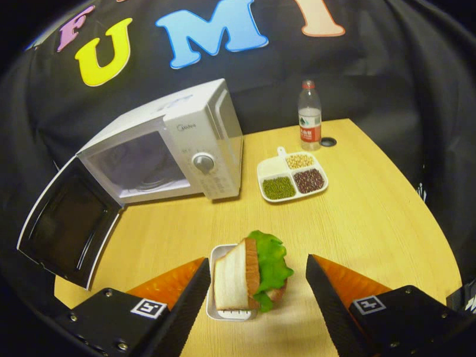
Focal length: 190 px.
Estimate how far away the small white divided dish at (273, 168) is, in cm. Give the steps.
Real size ≈ 15.8 cm
Opposite edges: (258, 179), (320, 165)
Size in pixels = sqrt((320 - 258)^2 + (179 - 165)^2) = 64 px
Depth = focal length * real size / size in pixels = 190 * 15.8 / 64 = 46.9 cm
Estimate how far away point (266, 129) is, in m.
0.658
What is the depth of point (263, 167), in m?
0.483
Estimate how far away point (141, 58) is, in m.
0.424
